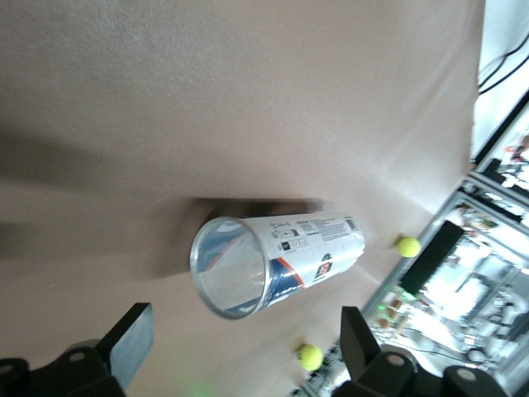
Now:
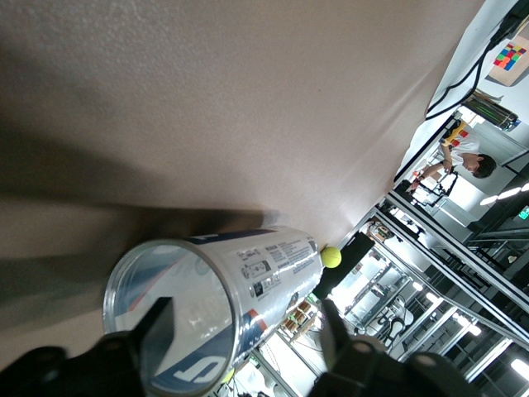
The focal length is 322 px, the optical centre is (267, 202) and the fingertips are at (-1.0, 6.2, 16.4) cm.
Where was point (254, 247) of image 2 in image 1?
[286, 221]
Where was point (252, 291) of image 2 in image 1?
[280, 246]
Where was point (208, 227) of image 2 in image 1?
[258, 211]
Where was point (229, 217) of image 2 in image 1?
[272, 204]
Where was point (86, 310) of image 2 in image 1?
[181, 269]
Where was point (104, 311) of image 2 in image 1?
[191, 267]
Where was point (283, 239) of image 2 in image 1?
[317, 217]
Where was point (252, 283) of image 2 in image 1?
[280, 241]
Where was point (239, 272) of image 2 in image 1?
[269, 234]
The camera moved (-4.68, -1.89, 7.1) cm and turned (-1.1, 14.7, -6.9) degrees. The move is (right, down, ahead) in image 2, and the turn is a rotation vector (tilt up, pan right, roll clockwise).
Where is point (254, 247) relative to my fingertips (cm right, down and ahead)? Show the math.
In image 1: (286, 221)
Lens distortion: small
Without the rotation = (286, 221) rotated by (1.1, -14.7, 6.9) degrees = (201, 212)
Parallax in x = 201 - 254 = -53 px
Pixels from centre = 201 - 267 = -66 px
Depth = (focal length · move right - pixels from centre · move ahead) / parallax = (322 · (-4.68) - (-66) · 7.1) / (-53) = (-1506.96 - (-468.6)) / (-53) = -1038.36 / (-53) = 19.6 cm
Right of the camera = (x - centre x) · depth / focal length = (254 - 267) · 19.6 / 322 = -0.8 cm
Down from the camera = (y - centre y) · depth / focal length = (247 - 202) · 19.6 / 322 = 2.7 cm
Offset = (right, down, depth) - fingertips = (-0.8, 2.7, 19.6) - (-1.0, 6.2, 16.4) = (0.2, -3.5, 3.2) cm
Would closing now pinch that exact spot? no
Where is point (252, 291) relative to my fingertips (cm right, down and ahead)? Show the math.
In image 1: (280, 246)
Lens distortion: small
Without the rotation = (280, 246) rotated by (1.1, -14.7, 6.9) degrees = (191, 237)
Parallax in x = 191 - 252 = -61 px
Pixels from centre = 191 - 267 = -76 px
Depth = (focal length · move right - pixels from centre · move ahead) / parallax = (322 · (-4.68) - (-76) · 7.1) / (-61) = (-1506.96 - (-539.6)) / (-61) = -967.36 / (-61) = 15.9 cm
Right of the camera = (x - centre x) · depth / focal length = (252 - 267) · 15.9 / 322 = -0.7 cm
Down from the camera = (y - centre y) · depth / focal length = (291 - 202) · 15.9 / 322 = 4.4 cm
Offset = (right, down, depth) - fingertips = (-0.7, 4.4, 15.9) - (-1.0, 6.2, 16.4) = (0.3, -1.8, -0.5) cm
Would closing now pinch that exact spot? no
